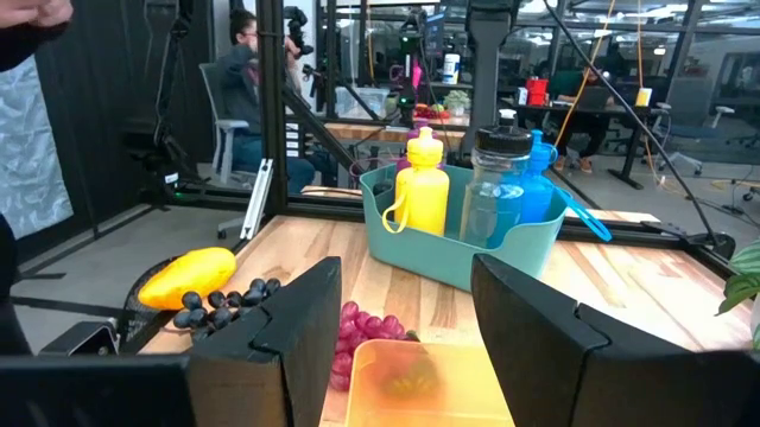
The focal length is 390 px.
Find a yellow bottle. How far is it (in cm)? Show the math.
Location: (418, 206)
Opposite edges: (413, 227), (424, 128)
Size in pixels = sqrt((424 - 413)**2 + (227 - 128)**2) = 100 px
Actual size ~ 13.1 cm
Depth = focal length * actual size / size in pixels = 390 * 13.1 / 100 = 51.1 cm
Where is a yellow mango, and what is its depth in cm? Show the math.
Location: (198, 272)
Opposite edges: (144, 304), (232, 254)
Size in pixels = sqrt((232 - 144)**2 + (304 - 254)**2) = 101 px
Actual size ~ 11.3 cm
Depth = focal length * actual size / size in pixels = 390 * 11.3 / 101 = 43.6 cm
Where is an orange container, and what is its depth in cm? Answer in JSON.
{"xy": [423, 384], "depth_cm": 31.9}
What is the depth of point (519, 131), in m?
0.470
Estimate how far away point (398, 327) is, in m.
0.367
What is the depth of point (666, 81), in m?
4.017
